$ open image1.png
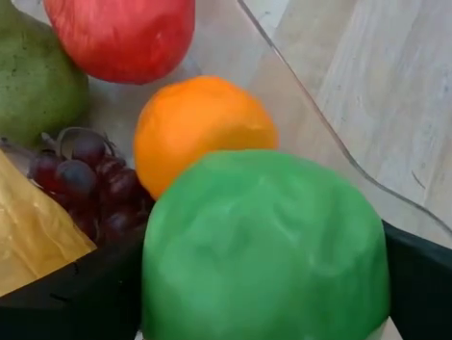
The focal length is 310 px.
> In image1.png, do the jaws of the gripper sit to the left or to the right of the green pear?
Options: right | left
right
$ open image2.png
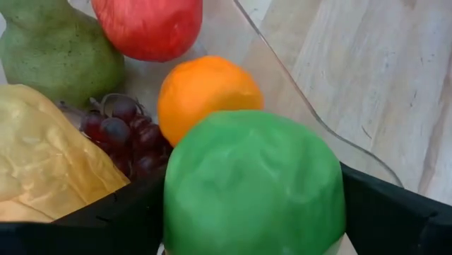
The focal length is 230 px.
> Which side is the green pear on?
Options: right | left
left
